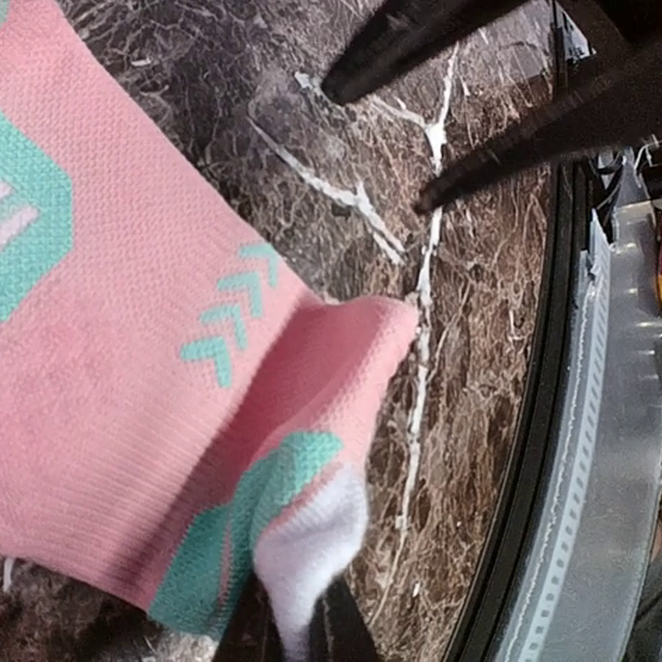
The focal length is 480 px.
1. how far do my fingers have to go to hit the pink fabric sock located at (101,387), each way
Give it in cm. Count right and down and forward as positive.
(-4, -4, 1)
